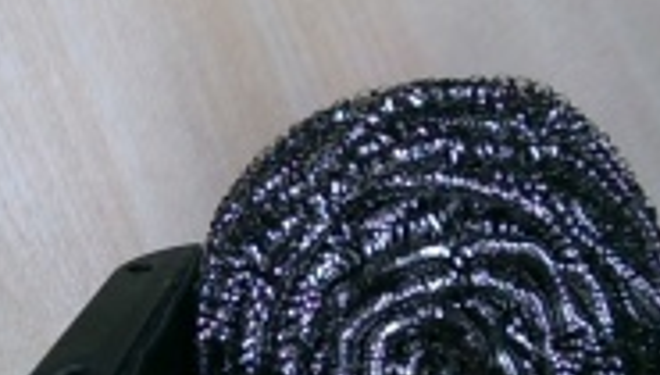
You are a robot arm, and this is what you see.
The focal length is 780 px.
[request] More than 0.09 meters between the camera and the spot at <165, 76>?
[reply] Yes
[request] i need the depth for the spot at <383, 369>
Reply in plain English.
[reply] Along the camera's viewing axis, the spot at <383, 369> is 0.067 meters out.
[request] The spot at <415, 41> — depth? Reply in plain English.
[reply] The scene depth at the spot at <415, 41> is 0.141 meters.
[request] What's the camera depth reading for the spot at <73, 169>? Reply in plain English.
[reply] Measured from the camera, the spot at <73, 169> is 0.139 meters away.
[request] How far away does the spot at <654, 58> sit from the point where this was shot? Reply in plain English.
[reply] As far as I can tell, the spot at <654, 58> is 0.140 meters from the camera.
